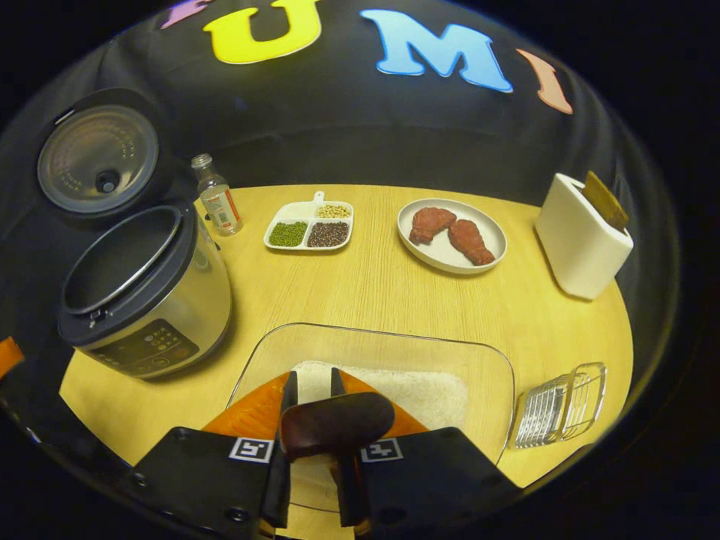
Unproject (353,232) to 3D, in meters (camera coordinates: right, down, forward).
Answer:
(-0.010, -0.077, 0.436)

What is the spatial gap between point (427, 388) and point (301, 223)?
0.373 metres

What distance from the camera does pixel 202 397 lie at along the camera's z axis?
208 mm

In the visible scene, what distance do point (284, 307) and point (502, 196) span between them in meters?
0.700

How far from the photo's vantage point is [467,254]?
38.1 cm

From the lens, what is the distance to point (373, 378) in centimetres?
23.7

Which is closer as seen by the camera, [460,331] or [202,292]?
[202,292]

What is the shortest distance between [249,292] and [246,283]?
0.023 m

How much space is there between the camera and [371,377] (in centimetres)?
23.8

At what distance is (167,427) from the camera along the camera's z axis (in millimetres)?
163

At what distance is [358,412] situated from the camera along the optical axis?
73mm

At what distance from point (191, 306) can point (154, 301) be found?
45 millimetres

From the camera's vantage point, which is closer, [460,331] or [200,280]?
[200,280]

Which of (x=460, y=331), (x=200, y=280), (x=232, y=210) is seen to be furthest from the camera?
(x=232, y=210)

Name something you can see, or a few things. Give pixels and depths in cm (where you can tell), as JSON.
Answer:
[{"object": "glass rice dish", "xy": [478, 358]}, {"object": "wooden spoon", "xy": [336, 426], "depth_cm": 6.6}, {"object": "chopstick holder", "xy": [580, 238]}]

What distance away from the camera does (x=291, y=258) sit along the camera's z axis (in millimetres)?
387

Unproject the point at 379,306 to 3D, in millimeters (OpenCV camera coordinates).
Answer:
(27, 55, 320)

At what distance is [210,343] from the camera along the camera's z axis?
22.7cm
